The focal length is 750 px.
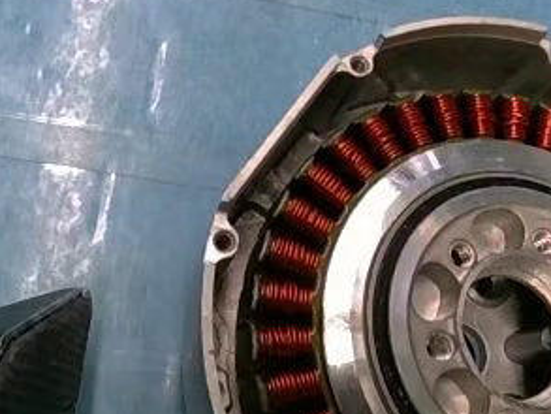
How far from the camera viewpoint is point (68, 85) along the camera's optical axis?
12.7 cm

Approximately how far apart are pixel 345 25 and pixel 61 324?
87 millimetres

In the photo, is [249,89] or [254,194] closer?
[254,194]

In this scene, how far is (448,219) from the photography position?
0.350 feet

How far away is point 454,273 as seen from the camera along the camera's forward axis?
0.104 metres

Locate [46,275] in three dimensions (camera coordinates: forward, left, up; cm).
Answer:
(11.5, 3.6, -1.1)

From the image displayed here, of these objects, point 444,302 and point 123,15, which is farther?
point 123,15

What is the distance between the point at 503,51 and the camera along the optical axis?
119 mm

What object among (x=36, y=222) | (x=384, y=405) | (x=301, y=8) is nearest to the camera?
(x=384, y=405)

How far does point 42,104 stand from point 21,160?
0.011 metres

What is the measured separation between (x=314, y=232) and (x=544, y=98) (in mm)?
48

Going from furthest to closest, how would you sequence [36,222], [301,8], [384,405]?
1. [301,8]
2. [36,222]
3. [384,405]

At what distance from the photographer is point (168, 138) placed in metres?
0.129

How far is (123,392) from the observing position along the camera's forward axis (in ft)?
0.367

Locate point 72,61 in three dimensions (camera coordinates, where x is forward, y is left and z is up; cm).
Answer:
(12.9, 3.5, 2.5)

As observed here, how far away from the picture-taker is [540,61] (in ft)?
0.391

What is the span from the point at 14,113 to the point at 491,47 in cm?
7.8

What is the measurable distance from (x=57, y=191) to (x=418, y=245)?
0.058 metres

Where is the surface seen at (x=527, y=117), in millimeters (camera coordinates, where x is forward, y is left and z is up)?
(119, -40, 14)

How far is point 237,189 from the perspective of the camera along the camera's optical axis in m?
0.102

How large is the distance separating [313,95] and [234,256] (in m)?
0.025

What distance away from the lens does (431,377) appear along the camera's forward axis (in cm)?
9.8
